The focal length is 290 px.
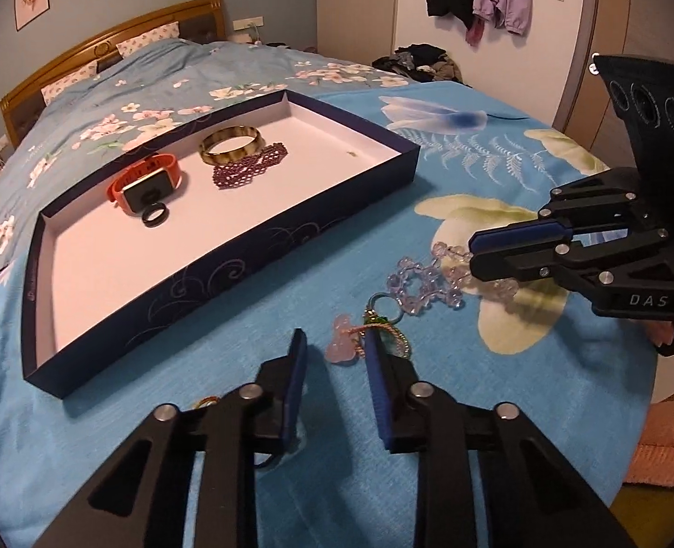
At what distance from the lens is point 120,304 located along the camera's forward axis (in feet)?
0.459

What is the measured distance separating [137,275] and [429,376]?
0.181m

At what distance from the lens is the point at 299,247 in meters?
0.170

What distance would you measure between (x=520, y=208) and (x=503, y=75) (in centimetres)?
153.2

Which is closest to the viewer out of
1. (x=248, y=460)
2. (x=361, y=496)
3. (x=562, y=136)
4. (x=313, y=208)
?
(x=248, y=460)

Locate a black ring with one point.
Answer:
(154, 216)

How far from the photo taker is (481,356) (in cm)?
12.9

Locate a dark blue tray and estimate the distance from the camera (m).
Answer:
[237, 261], 0.141 m

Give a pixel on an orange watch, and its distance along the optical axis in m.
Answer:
(147,186), 0.181 m

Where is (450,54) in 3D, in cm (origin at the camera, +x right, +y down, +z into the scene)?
(68.4, -129.2, 123.0)

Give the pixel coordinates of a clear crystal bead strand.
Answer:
[424, 280]

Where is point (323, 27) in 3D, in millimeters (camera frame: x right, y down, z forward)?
(-110, -2126, 1799)

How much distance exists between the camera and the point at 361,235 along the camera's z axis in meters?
0.176

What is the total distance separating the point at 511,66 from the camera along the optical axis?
100.0 centimetres

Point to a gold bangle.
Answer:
(232, 143)

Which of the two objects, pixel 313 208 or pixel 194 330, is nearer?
pixel 194 330

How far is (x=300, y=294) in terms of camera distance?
151 mm

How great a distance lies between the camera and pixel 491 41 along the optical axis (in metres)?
0.985

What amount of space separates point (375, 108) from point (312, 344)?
0.968 ft

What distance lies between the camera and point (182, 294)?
12.7 cm

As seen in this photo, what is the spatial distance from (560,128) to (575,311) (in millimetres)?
1505

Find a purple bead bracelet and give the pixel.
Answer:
(250, 172)

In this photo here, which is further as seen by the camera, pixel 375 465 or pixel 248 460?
pixel 375 465
